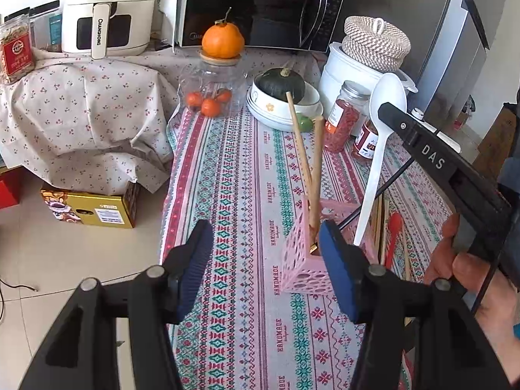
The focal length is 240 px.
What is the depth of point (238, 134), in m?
0.462
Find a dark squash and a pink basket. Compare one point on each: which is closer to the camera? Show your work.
Dark squash: at (276, 82), depth ≈ 45.8 cm
Pink basket: at (304, 272), depth ≈ 21.4 cm
Comparison: 21.4 < 45.8
Closer to the camera: pink basket
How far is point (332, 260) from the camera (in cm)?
9.3
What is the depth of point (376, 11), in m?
0.617
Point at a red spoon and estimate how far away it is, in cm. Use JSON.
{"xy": [396, 223], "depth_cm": 36.4}
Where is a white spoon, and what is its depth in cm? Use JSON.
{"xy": [387, 90], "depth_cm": 18.8}
